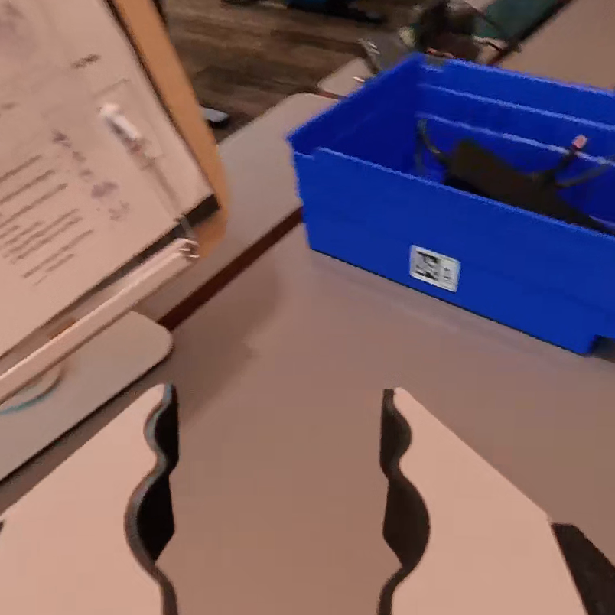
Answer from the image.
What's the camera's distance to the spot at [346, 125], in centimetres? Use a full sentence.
Measured from the camera, the spot at [346, 125] is 60.6cm away.
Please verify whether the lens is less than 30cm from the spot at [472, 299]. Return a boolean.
false
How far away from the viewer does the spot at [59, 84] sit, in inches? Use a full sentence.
Seen from the camera, the spot at [59, 84] lies at a depth of 15.3in.
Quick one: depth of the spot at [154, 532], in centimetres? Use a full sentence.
The spot at [154, 532] appears at a camera distance of 9.9cm.
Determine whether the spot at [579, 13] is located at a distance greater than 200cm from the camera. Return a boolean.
false
